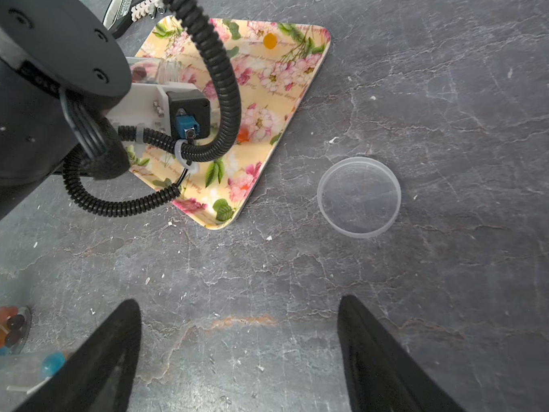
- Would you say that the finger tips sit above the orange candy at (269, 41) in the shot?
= no
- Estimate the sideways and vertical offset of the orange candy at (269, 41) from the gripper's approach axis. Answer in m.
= 0.036 to the right, 0.069 up
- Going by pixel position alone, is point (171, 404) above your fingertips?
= no
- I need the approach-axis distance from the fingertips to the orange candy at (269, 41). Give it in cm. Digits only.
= 27.5
